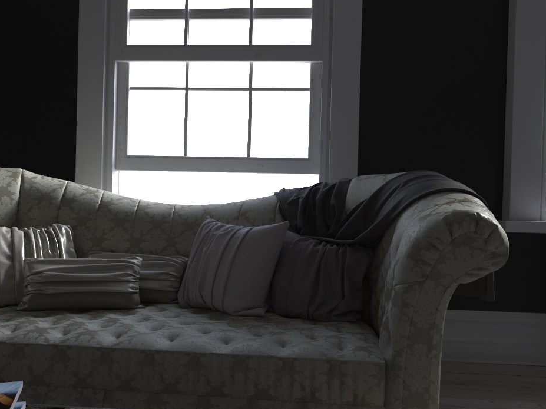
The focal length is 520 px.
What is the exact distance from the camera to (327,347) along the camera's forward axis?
6.10ft

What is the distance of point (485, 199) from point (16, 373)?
2.80m

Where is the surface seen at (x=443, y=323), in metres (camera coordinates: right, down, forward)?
(0.57, 0.40, 1.74)

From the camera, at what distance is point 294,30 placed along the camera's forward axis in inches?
134

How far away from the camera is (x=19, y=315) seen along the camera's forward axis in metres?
2.22

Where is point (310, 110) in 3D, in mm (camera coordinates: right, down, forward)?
(241, -611, 3410)

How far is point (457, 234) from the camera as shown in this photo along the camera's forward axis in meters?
1.72

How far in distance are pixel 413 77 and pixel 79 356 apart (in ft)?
8.57

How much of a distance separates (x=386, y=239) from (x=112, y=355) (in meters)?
1.20

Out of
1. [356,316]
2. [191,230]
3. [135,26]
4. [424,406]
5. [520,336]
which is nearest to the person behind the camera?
[424,406]

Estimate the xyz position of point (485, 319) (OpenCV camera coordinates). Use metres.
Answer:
(1.36, 0.74, 3.31)

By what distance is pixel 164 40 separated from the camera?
3.48 metres

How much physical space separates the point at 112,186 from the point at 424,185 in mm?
2133

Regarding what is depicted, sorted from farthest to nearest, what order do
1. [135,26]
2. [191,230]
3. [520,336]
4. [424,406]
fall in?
1. [135,26]
2. [520,336]
3. [191,230]
4. [424,406]

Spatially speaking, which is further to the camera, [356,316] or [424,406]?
[356,316]

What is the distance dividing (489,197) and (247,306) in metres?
1.88

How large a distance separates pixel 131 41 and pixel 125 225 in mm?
1359

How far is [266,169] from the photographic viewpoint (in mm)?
3424

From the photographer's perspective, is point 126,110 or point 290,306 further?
point 126,110

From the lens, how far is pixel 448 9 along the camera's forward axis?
3394mm

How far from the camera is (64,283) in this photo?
2.35 meters

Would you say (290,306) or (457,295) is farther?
(457,295)

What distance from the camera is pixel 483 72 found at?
11.0ft
